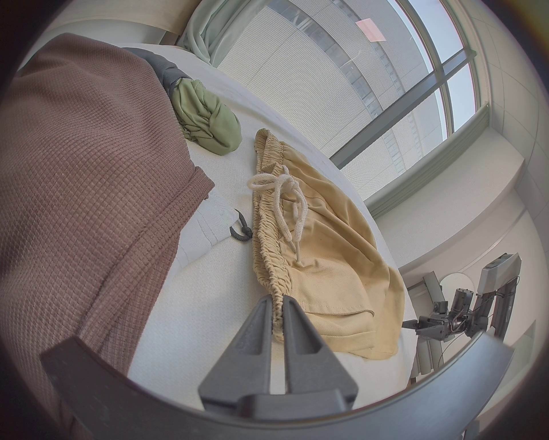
Question: Can you tell how far the surface at (196, 211) is from the camera? Report lengths in centimeters. Format: JSON
Answer: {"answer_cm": 9.6}

Question: Do you think the surface at (222, 318) or the surface at (319, 292) is closer to the camera? Format: JSON
Answer: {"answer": "surface at (222, 318)"}

Question: Camera distance of the surface at (161, 142)? Report lengths in centimeters. Format: JSON
Answer: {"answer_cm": 7.9}

Question: Which of the surface at (405, 196) and the surface at (196, 153) is at the front, depth-wise? Format: JSON
Answer: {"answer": "surface at (196, 153)"}

Question: The surface at (161, 142) is how far from the surface at (222, 318)? Report lengths in centimeters. Format: JSON
Answer: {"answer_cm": 12.4}

Question: From where this photo was taken, how far away is the surface at (281, 250)? Report lengths in centimeters. Format: JSON
Answer: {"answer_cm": 12.5}

Question: The surface at (405, 196) and the surface at (196, 153): distance? Report lengths in centimeters. Format: JSON
Answer: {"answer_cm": 231.6}

